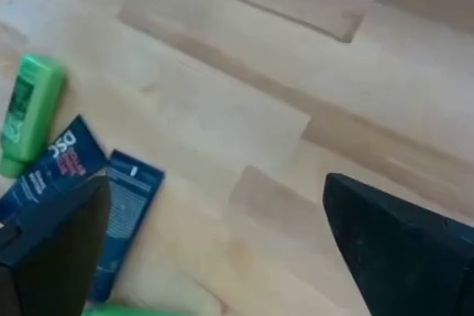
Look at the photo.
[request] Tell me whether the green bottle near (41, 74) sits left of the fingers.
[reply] yes
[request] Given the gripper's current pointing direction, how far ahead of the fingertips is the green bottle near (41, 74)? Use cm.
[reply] 17.0
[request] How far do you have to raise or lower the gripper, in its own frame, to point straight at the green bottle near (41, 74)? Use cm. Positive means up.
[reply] 0.5
